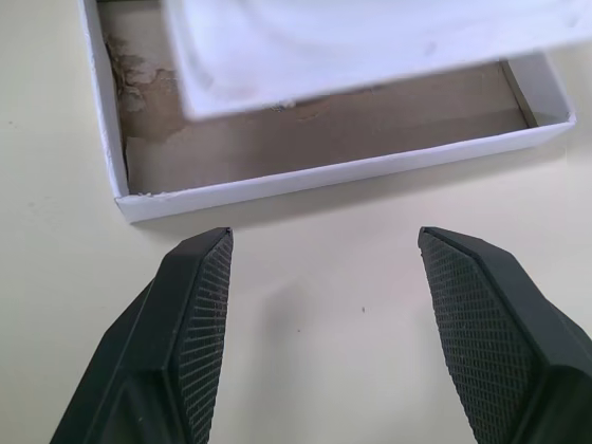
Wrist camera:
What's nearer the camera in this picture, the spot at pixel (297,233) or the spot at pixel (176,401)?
the spot at pixel (176,401)
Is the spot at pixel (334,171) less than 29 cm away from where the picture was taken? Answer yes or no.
yes
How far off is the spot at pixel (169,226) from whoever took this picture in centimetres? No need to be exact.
about 14 cm
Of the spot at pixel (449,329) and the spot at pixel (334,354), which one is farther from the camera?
the spot at pixel (334,354)
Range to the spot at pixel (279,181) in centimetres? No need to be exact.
about 14 cm
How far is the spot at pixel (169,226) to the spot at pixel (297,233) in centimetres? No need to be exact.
about 4 cm
